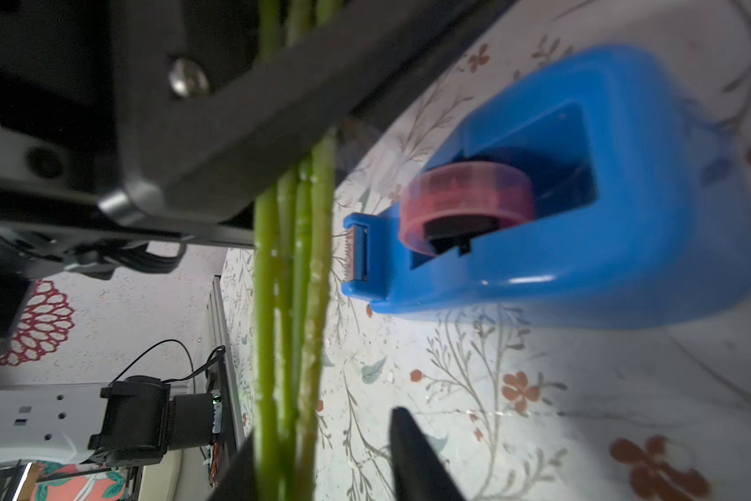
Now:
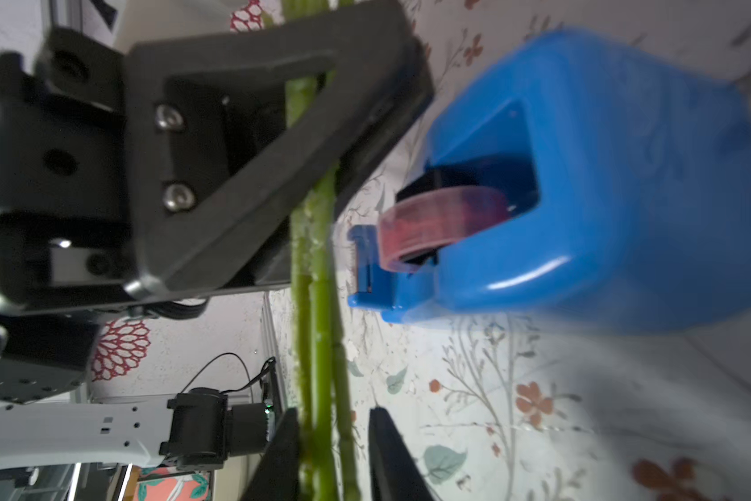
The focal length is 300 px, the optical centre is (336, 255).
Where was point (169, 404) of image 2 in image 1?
[103, 393]
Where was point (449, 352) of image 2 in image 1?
[434, 343]
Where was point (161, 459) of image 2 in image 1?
[89, 454]
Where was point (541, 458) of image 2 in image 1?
[523, 441]
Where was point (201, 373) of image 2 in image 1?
[137, 361]
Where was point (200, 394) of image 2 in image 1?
[139, 383]
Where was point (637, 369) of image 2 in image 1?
[621, 361]
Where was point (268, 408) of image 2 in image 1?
[216, 399]
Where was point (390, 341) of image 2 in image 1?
[367, 332]
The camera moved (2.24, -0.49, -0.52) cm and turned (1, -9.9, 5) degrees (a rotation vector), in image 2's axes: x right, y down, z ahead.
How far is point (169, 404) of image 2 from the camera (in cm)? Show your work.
Same point in image 1: (103, 393)
Lens distortion: small, but non-square pixels can throw off triangulation
Depth ≈ 39.2 cm
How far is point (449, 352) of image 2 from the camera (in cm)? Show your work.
Same point in image 1: (434, 343)
Lens distortion: small
Corrected for the turn = (434, 343) rotated by (-1, 9.9, -5) degrees = (505, 344)
Disparity in x = 505 - 449 = 56 px
Pixels from centre = 505 - 336 = 169 px
Depth = (focal length · move right - pixels from centre · move ahead) / disparity = (300 · 2.24 - 169 · (-0.52)) / 56 = (672 - (-87.88)) / 56 = 759.88 / 56 = 13.6 cm
